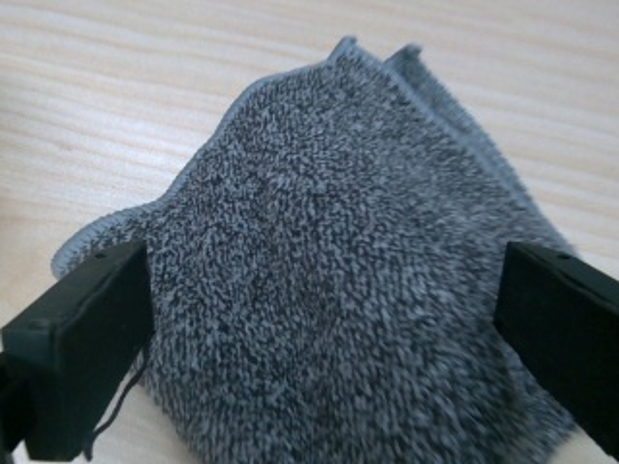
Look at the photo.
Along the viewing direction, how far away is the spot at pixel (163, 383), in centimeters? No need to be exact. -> 10 centimeters
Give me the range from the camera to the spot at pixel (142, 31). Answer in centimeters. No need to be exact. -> 19 centimeters
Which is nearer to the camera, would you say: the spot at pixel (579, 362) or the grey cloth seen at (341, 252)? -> The spot at pixel (579, 362)
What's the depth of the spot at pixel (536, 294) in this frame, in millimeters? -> 77 millimeters
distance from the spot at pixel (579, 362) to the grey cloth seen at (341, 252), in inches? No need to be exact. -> 2 inches
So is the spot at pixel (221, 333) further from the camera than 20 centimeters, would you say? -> No
